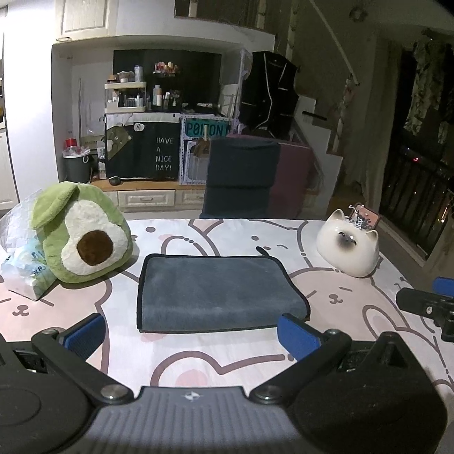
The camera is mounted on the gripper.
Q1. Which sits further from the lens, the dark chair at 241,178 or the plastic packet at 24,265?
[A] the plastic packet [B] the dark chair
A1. [B] the dark chair

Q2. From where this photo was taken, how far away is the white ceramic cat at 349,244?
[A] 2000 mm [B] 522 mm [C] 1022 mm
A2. [B] 522 mm

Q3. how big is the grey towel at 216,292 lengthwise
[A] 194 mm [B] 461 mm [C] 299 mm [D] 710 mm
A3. [C] 299 mm

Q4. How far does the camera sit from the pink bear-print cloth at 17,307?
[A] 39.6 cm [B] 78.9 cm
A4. [A] 39.6 cm

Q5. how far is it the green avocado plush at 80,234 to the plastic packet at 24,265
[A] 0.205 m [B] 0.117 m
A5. [B] 0.117 m

